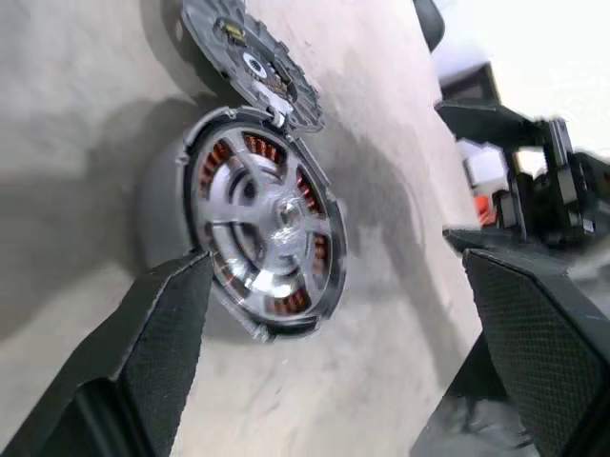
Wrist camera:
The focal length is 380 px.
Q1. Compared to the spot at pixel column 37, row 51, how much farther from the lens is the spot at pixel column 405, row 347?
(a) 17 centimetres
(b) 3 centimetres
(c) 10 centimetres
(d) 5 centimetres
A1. a

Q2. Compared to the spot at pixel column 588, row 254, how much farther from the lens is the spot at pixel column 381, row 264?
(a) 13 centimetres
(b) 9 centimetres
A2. b

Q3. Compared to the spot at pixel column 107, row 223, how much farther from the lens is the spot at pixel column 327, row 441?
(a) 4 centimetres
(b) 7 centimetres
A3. b

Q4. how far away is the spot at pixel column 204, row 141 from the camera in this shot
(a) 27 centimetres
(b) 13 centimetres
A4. b

